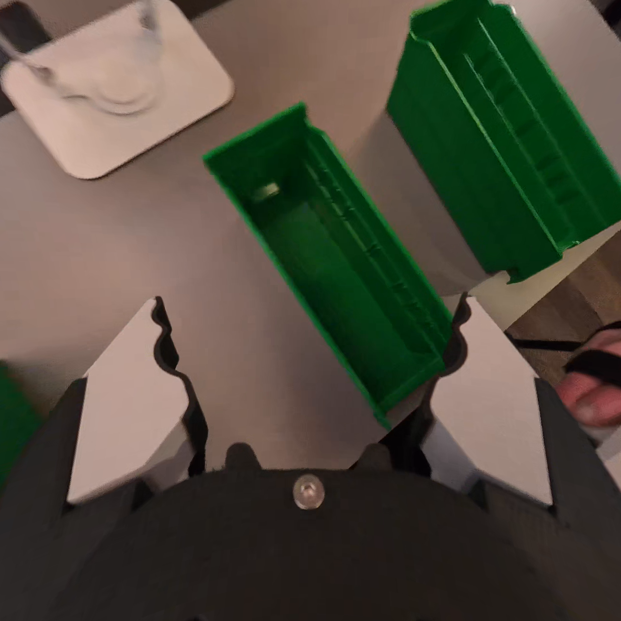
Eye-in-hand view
Measured from the camera, the surface at column 3, row 460 is 22.3cm away.
Measured from the camera, the surface at column 394, row 313 is 30.5cm away.
Measured from the camera, the surface at column 88, row 15 is 32.6cm away.
Measured from the camera, the surface at column 266, row 297 is 31.8cm away.
Measured from the camera, the surface at column 440, row 202 is 35.2cm away.
Measured from the camera, the surface at column 135, row 396 is 7.2cm away.
From the surface at column 3, row 460 to the surface at column 88, row 15 it is 50.8cm.
